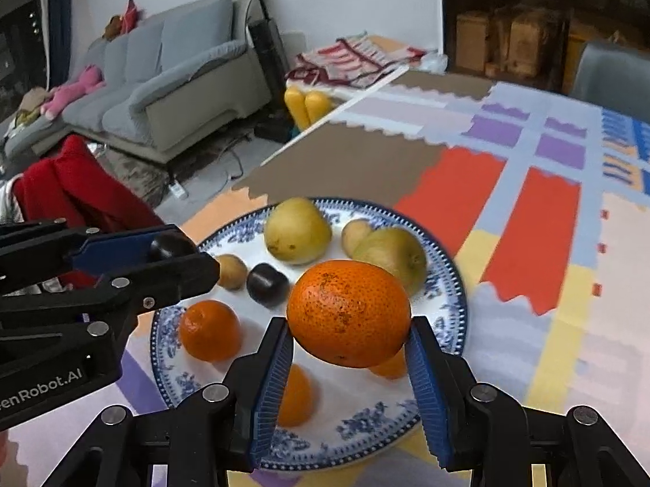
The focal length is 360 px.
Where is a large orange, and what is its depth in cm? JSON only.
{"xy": [349, 314], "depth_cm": 10.3}
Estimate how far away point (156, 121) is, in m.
1.504
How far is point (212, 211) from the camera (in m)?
0.333
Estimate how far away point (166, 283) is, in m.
0.129
